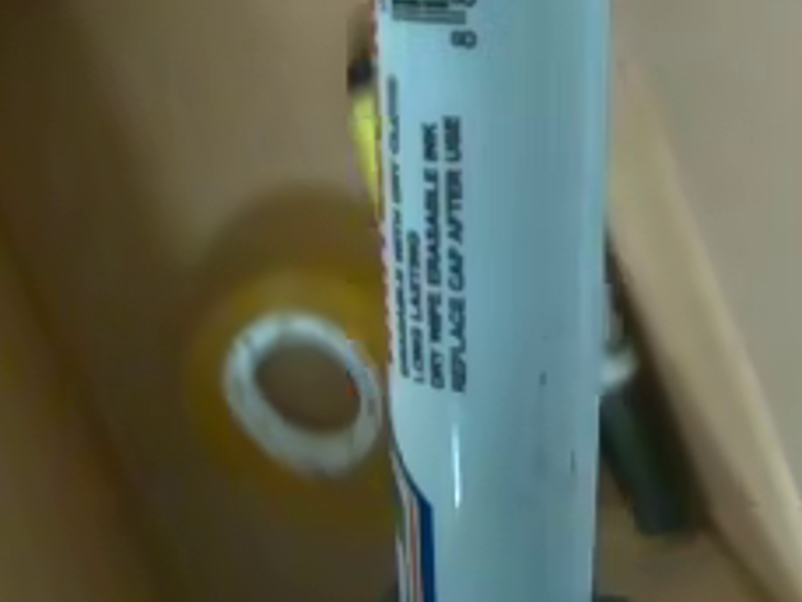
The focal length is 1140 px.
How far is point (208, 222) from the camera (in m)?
0.268
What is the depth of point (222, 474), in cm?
27.4
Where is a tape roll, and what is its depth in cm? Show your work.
Location: (299, 316)
Edge pixels: (281, 271), (293, 508)
Apparent size = sqrt((293 - 281)**2 + (508 - 271)**2) = 237 px
Physical size ~ 5.9 cm
Distance from the camera = focal length * physical size / apparent size = 1140 * 5.9 / 237 = 28.4 cm
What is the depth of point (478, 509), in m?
0.077
